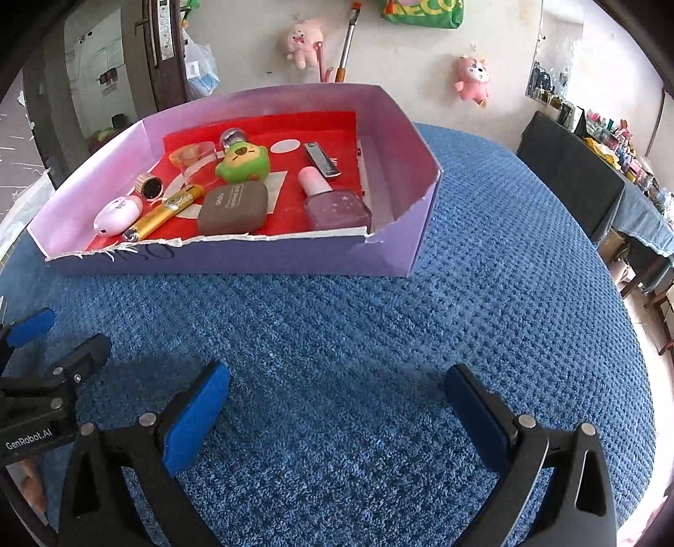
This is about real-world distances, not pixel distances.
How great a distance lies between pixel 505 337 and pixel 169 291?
0.198m

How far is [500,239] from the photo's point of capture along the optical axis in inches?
6.65

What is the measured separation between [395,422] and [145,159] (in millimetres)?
402

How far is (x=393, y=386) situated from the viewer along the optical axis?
0.353ft

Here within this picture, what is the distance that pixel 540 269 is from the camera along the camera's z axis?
152 mm

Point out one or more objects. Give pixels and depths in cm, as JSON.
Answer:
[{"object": "pink nail polish bottle", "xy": [334, 206], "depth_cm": 14.6}]

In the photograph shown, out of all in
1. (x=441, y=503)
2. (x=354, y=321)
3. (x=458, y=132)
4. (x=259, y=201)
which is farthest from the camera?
(x=458, y=132)

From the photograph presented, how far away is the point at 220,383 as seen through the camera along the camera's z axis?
9.7cm

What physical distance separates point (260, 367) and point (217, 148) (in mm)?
273

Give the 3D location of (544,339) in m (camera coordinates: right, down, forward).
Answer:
(0.125, 0.029, 0.118)

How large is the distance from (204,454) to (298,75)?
1.262m

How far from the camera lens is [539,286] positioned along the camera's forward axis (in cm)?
14.2

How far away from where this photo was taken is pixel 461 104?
85.3 cm

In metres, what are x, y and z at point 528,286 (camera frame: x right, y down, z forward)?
(0.131, -0.004, 0.142)

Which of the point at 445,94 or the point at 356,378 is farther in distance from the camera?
the point at 445,94

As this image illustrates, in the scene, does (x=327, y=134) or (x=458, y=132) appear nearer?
(x=327, y=134)

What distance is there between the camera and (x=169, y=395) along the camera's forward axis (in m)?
0.099

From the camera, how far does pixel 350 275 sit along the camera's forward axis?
14.2 centimetres
